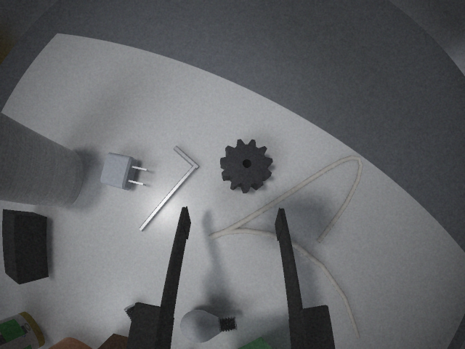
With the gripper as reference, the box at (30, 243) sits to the left.
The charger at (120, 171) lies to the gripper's left.
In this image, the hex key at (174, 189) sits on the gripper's left.
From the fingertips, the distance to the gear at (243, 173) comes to 3.4cm.
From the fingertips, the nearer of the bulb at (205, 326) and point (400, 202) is the bulb at (205, 326).
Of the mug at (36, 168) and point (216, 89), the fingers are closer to point (216, 89).
